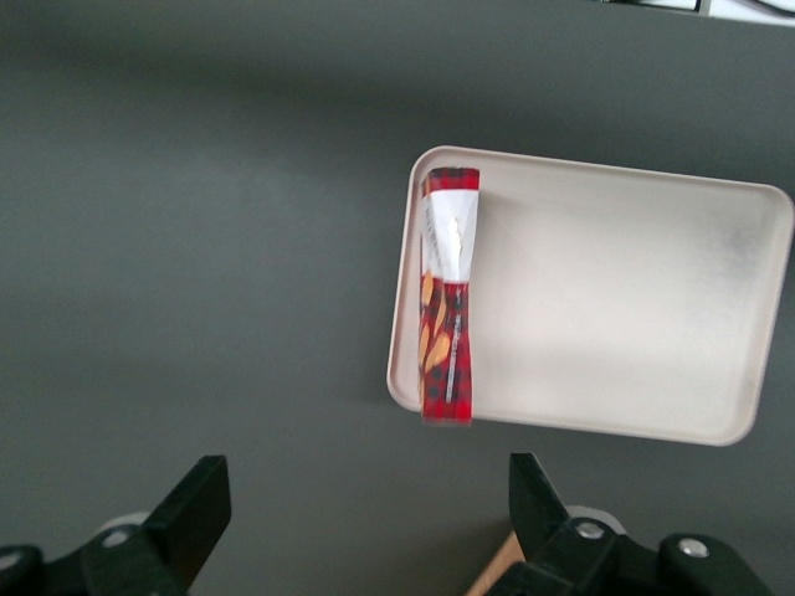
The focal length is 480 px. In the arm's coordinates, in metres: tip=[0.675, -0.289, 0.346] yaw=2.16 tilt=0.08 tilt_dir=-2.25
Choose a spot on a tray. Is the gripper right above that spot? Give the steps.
Tray: pixel (625, 291)
Spot straight below the gripper: (395, 329)
Error right in the picture: about 0.232 m
Error up in the picture: about 0.036 m
Picture right, in the arm's axes = (cos(yaw), sin(yaw)) = (cos(2.16), sin(2.16)) = (-0.556, 0.831)
Picture up, in the arm's axes = (-sin(yaw), cos(yaw)) = (-0.831, -0.556)
Move = error right * picture right + error up * picture up = 0.232 * (-0.556, 0.831) + 0.036 * (-0.831, -0.556) = (-0.159, 0.173) m
Target = tip + move = (0.675, -0.289) + (-0.159, 0.173) = (0.516, -0.116) m
Length of the move = sqrt((-0.159)^2 + 0.173^2) = 0.235 m
Lined up (within 0.02 m)? 0.235 >= 0.02, so no
